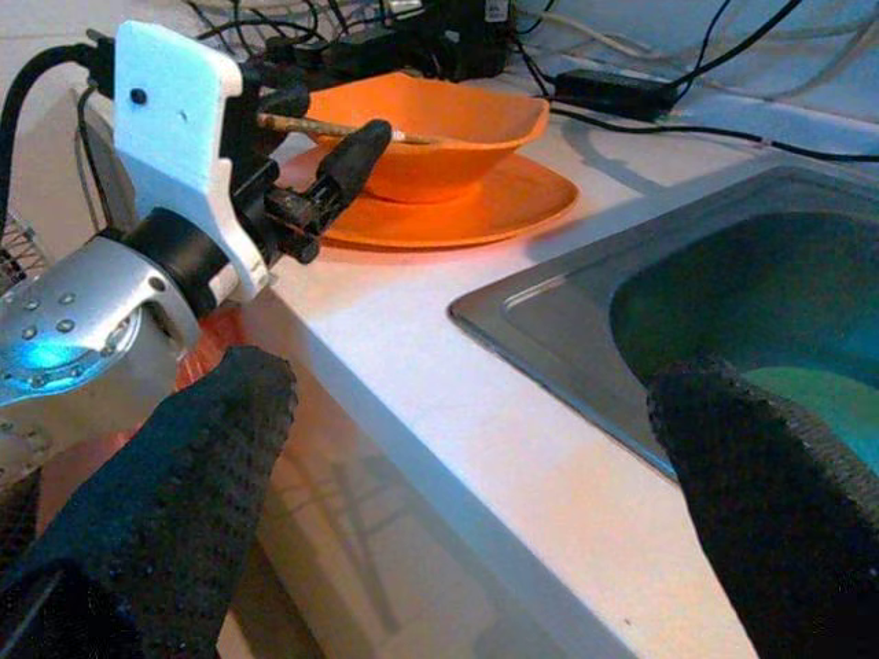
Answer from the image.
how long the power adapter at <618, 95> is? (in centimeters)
~13.8 cm.

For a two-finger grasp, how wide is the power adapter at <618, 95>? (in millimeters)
~43 mm.

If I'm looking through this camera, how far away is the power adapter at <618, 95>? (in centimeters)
~60.1 cm.

